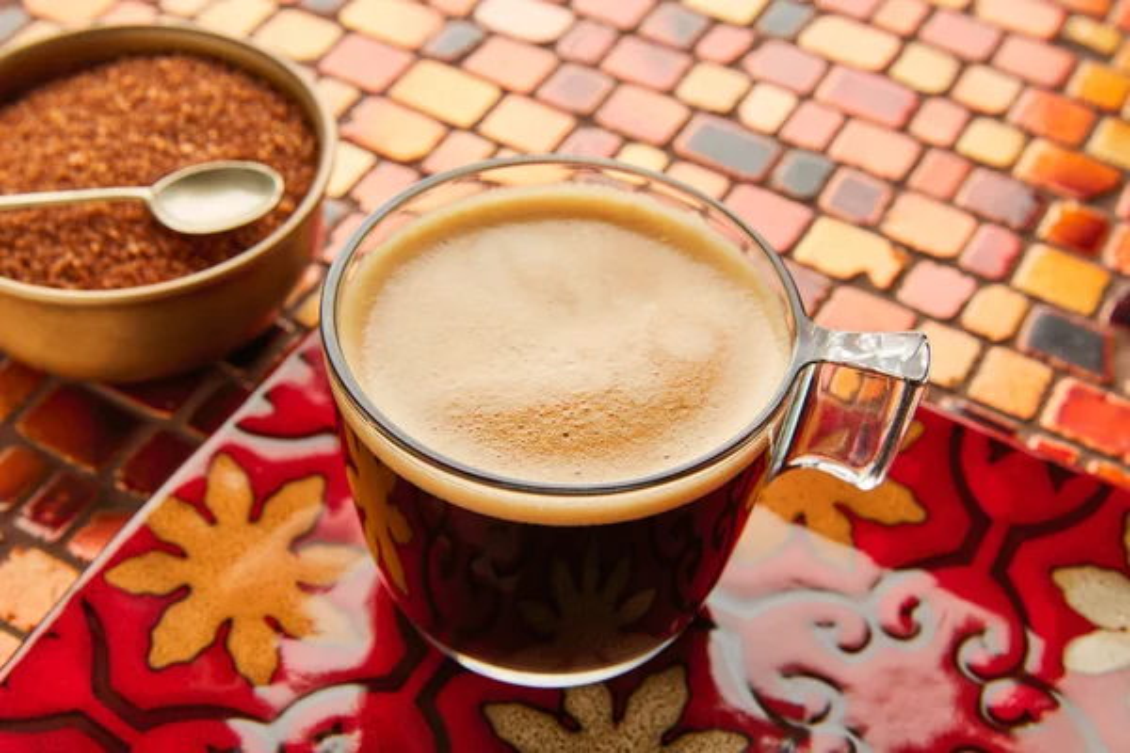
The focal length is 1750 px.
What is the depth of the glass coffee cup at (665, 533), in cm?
30.6
